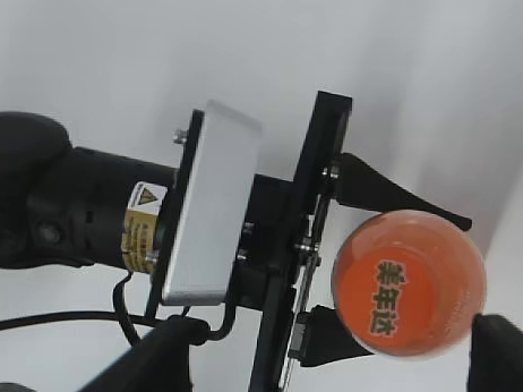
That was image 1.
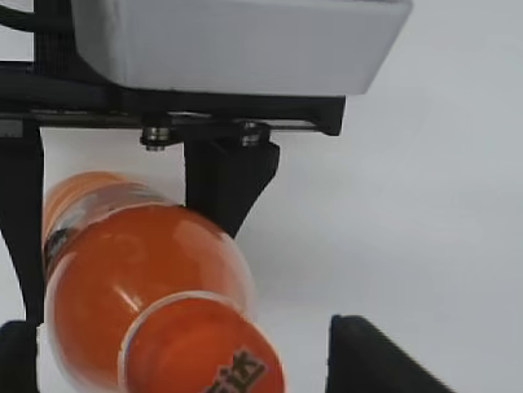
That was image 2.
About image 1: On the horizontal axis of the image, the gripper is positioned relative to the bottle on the left.
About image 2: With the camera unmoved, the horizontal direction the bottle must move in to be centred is right.
